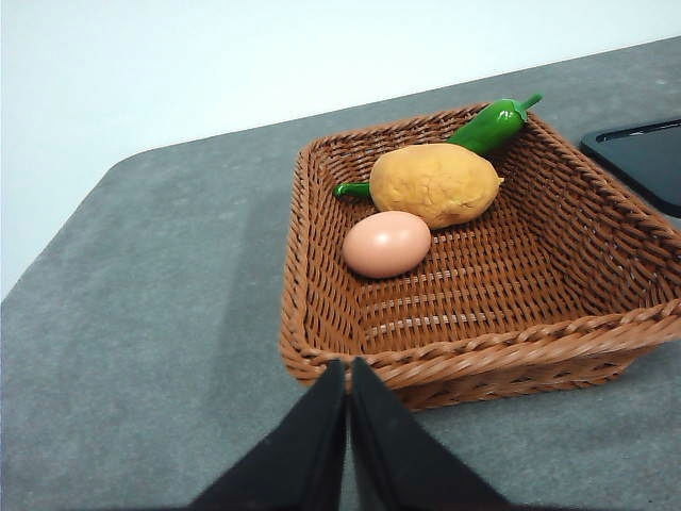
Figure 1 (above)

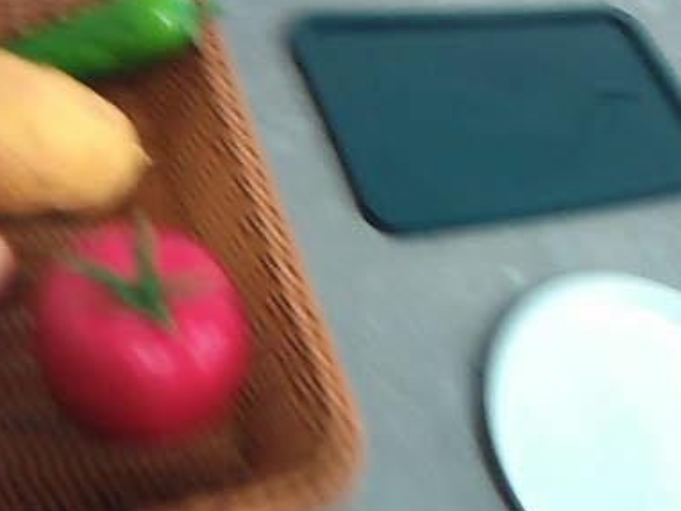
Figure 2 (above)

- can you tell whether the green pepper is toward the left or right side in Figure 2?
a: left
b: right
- a
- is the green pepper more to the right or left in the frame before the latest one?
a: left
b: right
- b
